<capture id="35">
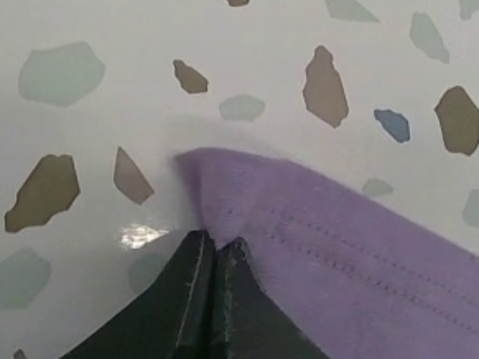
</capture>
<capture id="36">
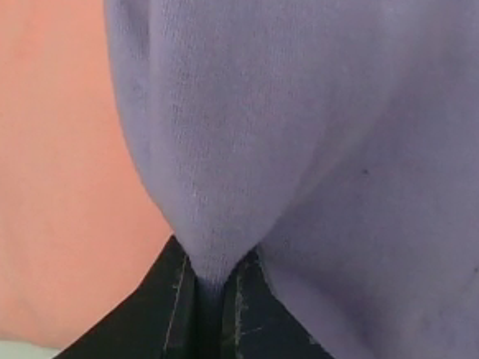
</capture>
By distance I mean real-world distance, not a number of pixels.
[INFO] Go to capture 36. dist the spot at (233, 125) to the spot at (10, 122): 23 cm
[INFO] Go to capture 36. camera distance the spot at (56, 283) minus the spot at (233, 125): 18 cm
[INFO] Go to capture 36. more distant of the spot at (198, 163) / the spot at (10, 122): the spot at (10, 122)
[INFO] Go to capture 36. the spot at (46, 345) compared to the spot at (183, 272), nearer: the spot at (183, 272)
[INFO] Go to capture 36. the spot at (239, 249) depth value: 12 cm
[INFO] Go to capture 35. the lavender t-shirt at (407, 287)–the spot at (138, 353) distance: 10 cm
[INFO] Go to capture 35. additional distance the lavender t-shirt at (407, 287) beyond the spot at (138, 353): 8 cm
